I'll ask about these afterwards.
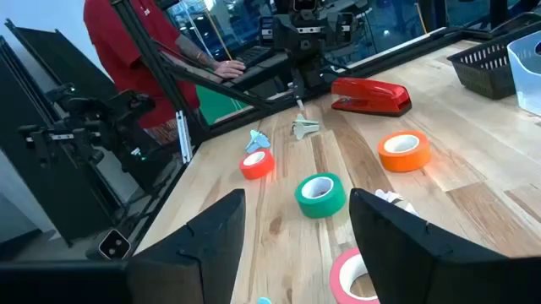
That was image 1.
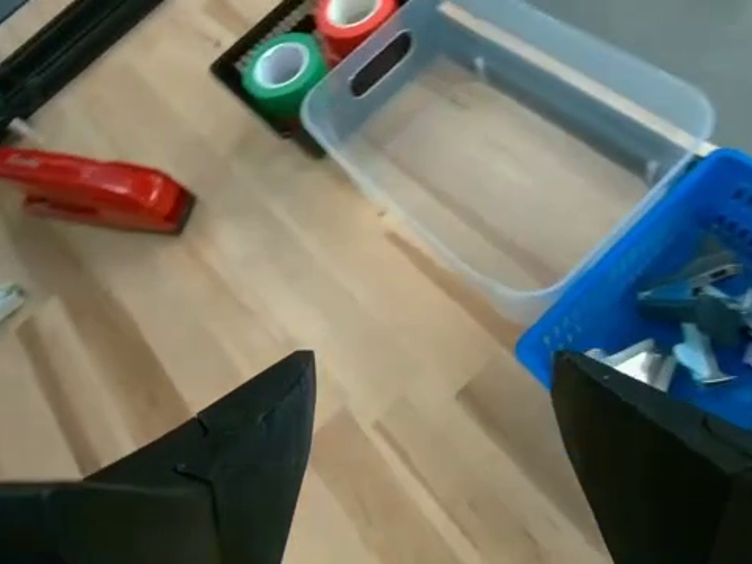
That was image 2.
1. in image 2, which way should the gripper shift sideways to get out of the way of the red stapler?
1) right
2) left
1
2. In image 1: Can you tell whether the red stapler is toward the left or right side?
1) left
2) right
2
